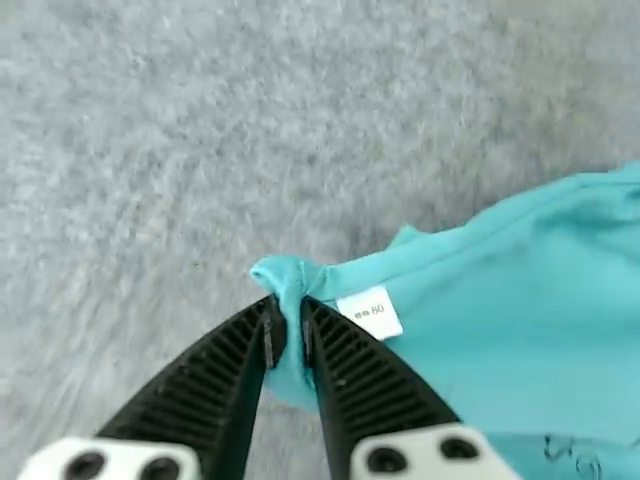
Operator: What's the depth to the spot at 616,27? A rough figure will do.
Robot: Depth: 17 centimeters.
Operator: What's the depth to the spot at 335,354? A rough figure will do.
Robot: Depth: 10 centimeters.
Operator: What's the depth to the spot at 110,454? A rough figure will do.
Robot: Depth: 7 centimeters.
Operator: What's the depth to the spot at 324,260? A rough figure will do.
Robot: Depth: 17 centimeters.
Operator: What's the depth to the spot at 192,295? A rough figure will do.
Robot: Depth: 17 centimeters.
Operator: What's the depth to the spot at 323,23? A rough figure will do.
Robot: Depth: 16 centimeters.
